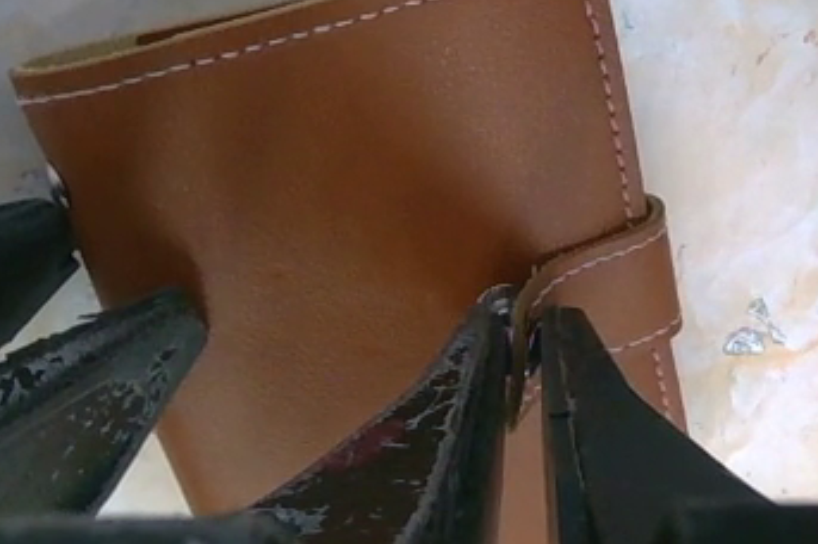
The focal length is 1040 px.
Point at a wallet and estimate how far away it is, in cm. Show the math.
Location: (346, 158)
Endpoints: (107, 305), (640, 173)
Apparent span = √((640 - 107)² + (305 - 173)²) = 549 px
Physical span ≈ 7.8 cm
Depth = focal length × physical span / apparent span = 1040 × 7.8 / 549 = 14.8 cm
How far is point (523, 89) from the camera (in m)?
0.147
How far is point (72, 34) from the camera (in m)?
0.139
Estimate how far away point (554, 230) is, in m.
0.154
